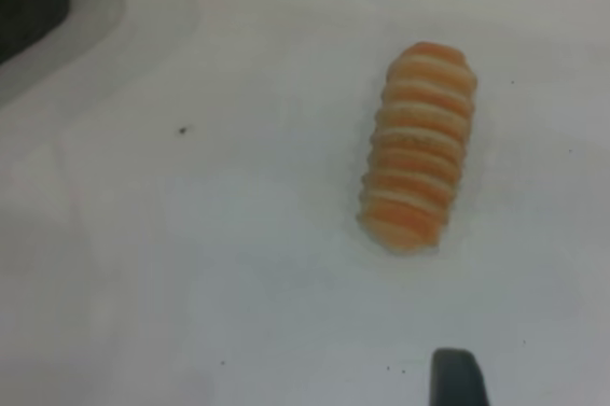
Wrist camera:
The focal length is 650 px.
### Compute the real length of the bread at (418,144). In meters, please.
0.149 metres

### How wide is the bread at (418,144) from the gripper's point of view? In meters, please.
0.063 metres

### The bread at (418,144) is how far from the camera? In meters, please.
0.421 metres

